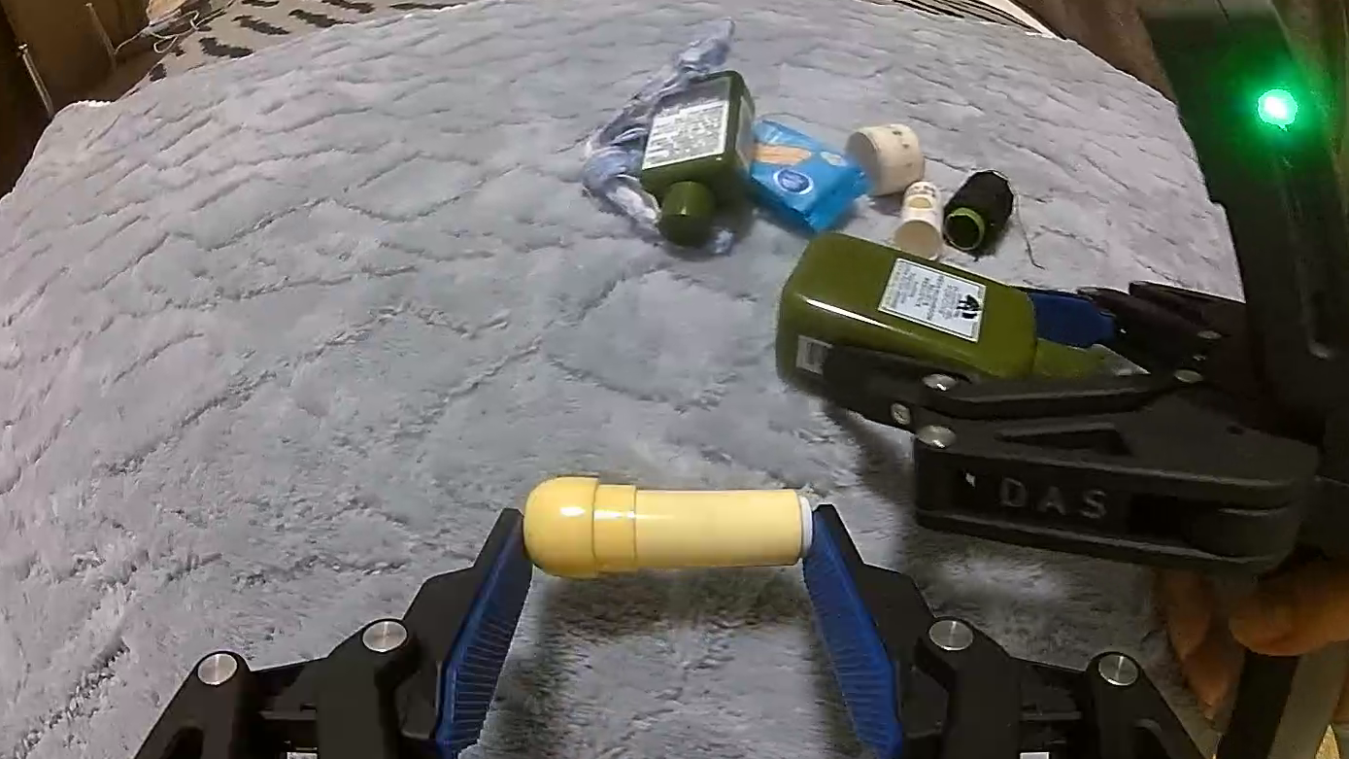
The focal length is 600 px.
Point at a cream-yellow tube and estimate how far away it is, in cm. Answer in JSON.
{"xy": [658, 526], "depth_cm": 11.1}
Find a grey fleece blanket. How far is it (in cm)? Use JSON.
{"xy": [280, 287], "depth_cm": 20.6}
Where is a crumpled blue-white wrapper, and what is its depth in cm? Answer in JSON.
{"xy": [610, 171], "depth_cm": 24.4}
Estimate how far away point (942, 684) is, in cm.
6.6
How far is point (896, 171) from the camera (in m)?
0.249
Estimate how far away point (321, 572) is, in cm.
13.2
